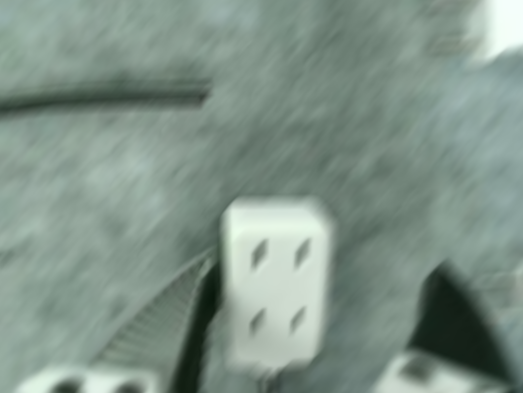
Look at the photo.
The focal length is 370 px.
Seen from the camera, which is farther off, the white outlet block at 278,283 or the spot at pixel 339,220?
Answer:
Farther: the spot at pixel 339,220
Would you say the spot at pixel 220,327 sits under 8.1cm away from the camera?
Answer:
no
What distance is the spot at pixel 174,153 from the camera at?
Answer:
11.7cm, roughly.
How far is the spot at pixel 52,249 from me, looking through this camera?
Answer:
That's 11.6cm.
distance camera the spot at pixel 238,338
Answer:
It's about 11.0cm away.
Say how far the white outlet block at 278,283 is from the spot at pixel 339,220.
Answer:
My estimate is 3.6cm.
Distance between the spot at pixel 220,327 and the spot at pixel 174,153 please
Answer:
Somewhere around 6.2cm.
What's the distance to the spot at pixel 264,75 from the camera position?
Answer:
11.7cm, roughly.
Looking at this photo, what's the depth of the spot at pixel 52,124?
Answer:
The camera is 11.0cm from the spot at pixel 52,124.
